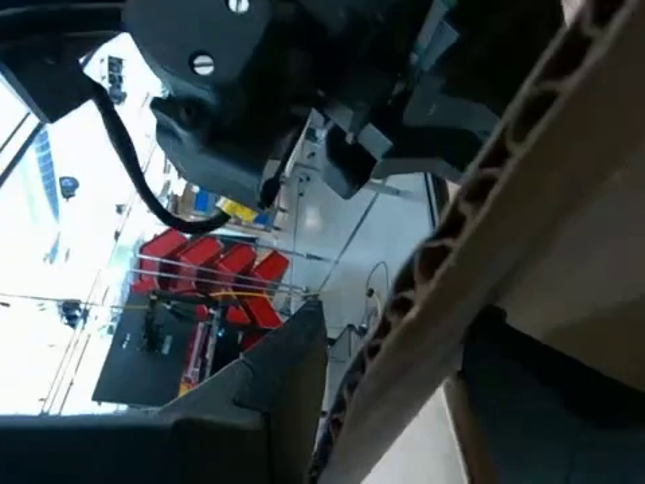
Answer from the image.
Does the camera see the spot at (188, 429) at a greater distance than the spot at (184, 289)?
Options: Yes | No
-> No
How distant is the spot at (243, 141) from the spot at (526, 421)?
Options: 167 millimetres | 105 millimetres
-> 105 millimetres
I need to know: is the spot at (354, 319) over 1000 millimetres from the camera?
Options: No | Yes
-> Yes
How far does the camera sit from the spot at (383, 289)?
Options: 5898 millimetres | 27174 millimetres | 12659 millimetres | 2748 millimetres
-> 2748 millimetres
